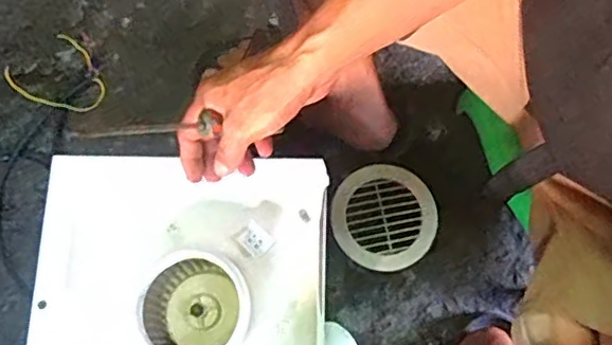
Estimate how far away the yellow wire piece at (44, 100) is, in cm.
78.1
